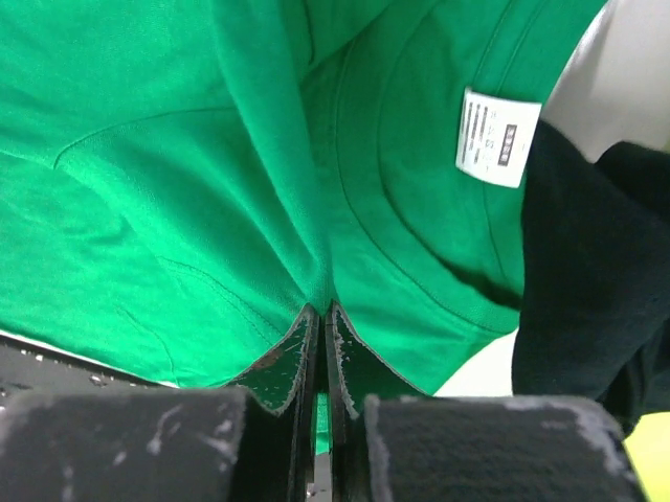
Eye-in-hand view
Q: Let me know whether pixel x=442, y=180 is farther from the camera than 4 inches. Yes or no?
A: yes
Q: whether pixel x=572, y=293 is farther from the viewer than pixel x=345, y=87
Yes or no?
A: no
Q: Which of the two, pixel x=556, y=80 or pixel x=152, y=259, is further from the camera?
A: pixel x=152, y=259
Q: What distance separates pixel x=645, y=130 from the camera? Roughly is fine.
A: 6 inches
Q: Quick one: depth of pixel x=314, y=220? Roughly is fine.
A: 6 inches
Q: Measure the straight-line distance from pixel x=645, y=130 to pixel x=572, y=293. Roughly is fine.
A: 3 inches
